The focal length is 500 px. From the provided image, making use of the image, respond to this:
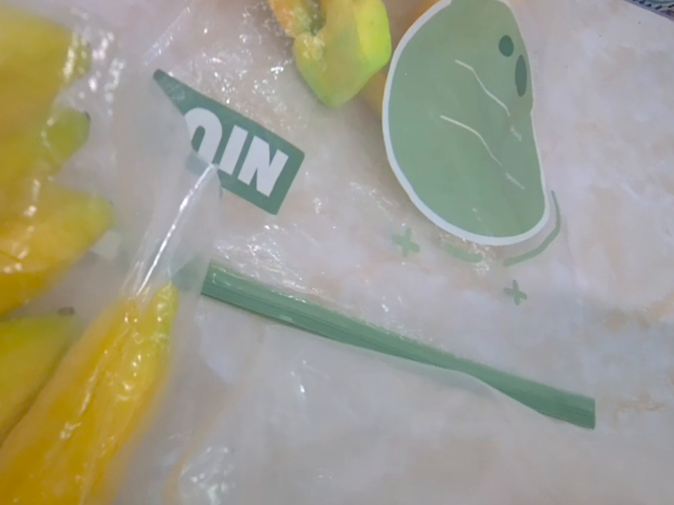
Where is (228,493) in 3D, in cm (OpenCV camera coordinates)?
(-3.7, 7.7, 16.3)

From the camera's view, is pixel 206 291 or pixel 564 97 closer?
pixel 206 291

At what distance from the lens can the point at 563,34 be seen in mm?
375

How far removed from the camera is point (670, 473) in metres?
0.27

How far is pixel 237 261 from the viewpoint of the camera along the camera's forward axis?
0.649 ft

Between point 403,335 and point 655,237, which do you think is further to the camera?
point 655,237

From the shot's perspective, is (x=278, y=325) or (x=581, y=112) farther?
(x=581, y=112)

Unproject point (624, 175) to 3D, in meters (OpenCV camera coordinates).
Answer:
(0.156, -0.038, 0.345)

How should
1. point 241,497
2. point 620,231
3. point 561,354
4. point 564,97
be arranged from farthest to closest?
point 564,97
point 620,231
point 561,354
point 241,497

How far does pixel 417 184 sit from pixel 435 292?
0.147 feet

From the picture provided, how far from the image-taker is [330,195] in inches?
9.19

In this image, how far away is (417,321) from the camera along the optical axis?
0.23 metres

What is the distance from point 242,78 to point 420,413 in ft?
0.52

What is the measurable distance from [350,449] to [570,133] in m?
0.23

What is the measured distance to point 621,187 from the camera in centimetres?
33.9

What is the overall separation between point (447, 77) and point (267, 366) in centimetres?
14.5

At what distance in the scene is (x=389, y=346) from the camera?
21.8 centimetres

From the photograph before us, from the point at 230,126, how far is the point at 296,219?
0.170 ft

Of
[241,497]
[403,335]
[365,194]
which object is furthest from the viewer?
[365,194]

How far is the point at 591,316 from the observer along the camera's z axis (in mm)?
284

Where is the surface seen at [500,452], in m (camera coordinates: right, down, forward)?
(0.064, 0.078, 0.226)

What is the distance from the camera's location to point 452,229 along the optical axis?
248 millimetres

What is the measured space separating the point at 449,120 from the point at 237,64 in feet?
0.32
